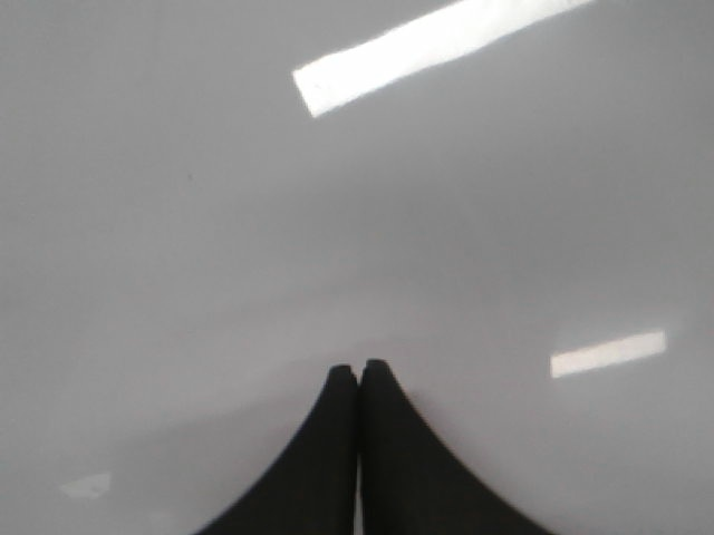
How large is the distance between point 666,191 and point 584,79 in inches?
1.52

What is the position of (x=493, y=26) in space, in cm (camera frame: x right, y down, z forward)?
(3.8, -6.7, 15.9)

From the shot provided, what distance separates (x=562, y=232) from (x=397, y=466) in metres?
0.10

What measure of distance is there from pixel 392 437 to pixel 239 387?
0.10 metres

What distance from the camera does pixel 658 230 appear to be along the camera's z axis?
15.1 cm

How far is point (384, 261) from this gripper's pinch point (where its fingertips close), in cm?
5.8

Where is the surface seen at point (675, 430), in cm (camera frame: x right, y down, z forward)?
(8.1, 4.5, 14.2)

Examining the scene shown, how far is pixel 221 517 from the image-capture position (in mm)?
64

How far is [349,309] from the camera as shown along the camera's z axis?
0.17 metres

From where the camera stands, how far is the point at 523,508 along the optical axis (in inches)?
5.81

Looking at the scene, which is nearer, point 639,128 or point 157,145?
point 639,128

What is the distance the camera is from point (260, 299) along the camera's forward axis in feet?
0.56

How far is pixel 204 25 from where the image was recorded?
18.0cm

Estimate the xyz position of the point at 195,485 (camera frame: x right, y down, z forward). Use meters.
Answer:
(-0.052, 0.072, 0.172)

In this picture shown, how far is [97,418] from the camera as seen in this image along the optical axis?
0.18m

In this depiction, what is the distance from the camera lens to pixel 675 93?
0.500 feet

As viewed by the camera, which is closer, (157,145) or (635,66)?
(635,66)

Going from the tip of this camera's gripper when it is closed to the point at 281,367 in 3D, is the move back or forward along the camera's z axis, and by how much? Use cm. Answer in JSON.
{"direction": "forward", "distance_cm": 5.1}

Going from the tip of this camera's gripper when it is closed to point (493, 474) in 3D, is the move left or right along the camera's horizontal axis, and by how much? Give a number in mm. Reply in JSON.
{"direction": "right", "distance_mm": 36}

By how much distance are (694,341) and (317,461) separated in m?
0.12

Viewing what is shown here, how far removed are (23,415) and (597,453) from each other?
181mm

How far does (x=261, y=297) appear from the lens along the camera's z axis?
0.565 feet

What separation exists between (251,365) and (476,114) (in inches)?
4.02

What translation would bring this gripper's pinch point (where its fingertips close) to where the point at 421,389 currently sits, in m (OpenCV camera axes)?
(0.017, 0.008, 0.044)
